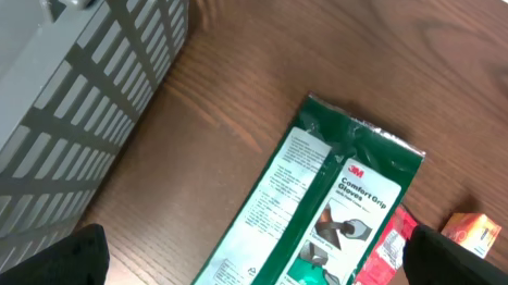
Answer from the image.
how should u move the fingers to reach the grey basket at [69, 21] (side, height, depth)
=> left by 8.7 centimeters / up by 4.1 centimeters / forward by 9.9 centimeters
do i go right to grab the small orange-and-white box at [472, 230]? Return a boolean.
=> true
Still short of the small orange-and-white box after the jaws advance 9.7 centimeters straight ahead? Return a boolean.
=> true
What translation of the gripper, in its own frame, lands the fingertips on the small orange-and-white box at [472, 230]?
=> right by 22.2 centimeters / down by 18.3 centimeters / forward by 19.8 centimeters
